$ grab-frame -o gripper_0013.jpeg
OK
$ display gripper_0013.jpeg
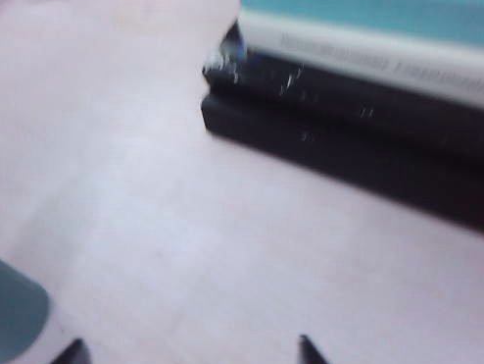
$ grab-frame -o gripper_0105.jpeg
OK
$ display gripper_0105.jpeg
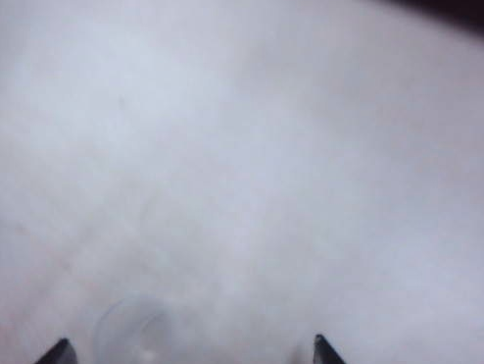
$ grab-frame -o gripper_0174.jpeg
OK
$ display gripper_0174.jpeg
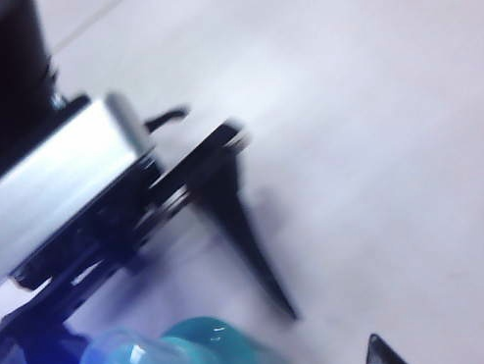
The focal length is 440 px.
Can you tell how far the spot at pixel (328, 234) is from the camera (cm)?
24.1 centimeters
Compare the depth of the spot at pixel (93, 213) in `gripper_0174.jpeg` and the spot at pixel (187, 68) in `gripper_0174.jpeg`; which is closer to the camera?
the spot at pixel (93, 213) in `gripper_0174.jpeg`
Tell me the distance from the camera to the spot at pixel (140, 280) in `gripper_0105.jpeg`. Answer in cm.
13.5 centimeters
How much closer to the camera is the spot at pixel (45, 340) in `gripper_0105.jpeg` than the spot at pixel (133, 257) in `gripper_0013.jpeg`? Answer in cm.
12.2 centimeters
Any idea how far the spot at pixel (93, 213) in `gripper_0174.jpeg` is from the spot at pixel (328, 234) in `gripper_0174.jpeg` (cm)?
12.2 centimeters
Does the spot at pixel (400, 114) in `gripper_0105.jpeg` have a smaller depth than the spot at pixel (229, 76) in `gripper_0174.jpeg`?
yep
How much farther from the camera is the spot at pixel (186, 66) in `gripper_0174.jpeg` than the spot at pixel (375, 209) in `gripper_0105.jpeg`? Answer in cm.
19.3 centimeters
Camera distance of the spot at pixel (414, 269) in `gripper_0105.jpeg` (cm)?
12.8 centimeters
